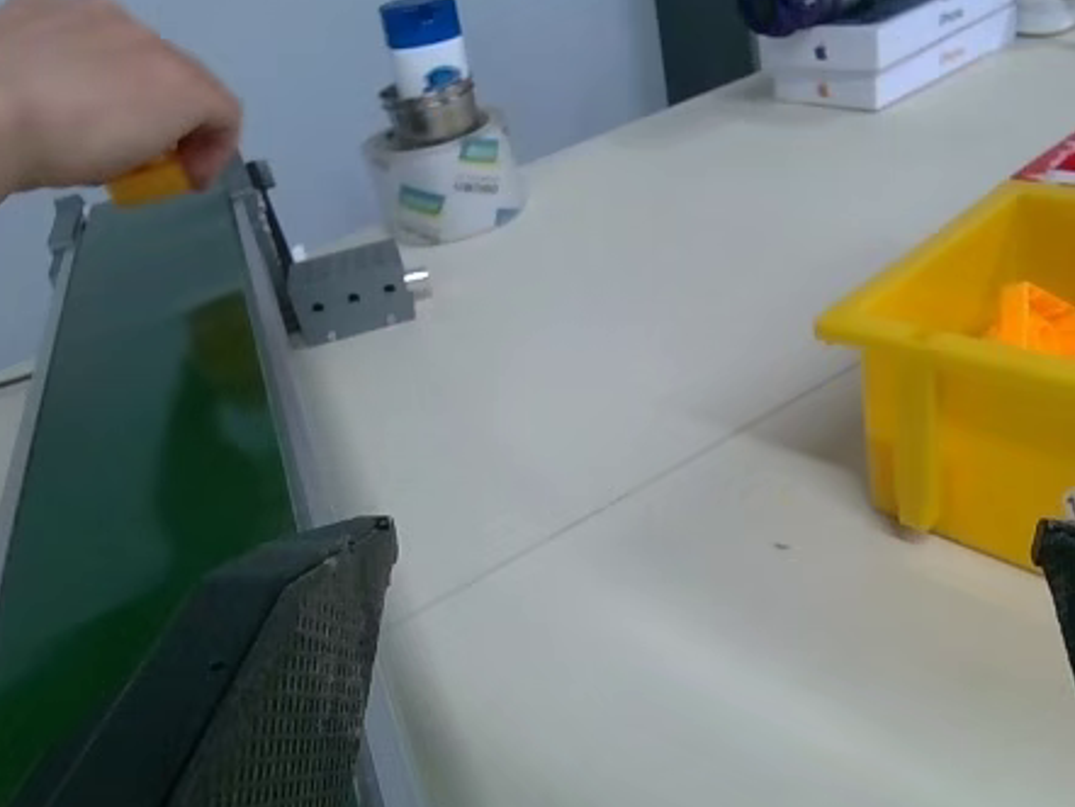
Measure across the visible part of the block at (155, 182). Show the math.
Actual size ≈ 3.2 cm
Edge pixels: (113, 202), (184, 170)
Apparent size = √((184 - 113)² + (202 - 170)²) = 78 px
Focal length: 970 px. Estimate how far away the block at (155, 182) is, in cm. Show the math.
Distance = focal length × actual size / apparent size = 970 × 3.2 / 78 = 39.8 cm
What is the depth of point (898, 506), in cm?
30.2
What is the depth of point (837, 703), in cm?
25.8
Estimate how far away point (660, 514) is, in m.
0.347
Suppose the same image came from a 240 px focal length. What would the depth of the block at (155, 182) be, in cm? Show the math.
Distance = focal length × actual size / apparent size = 240 × 3.2 / 78 = 9.8 cm
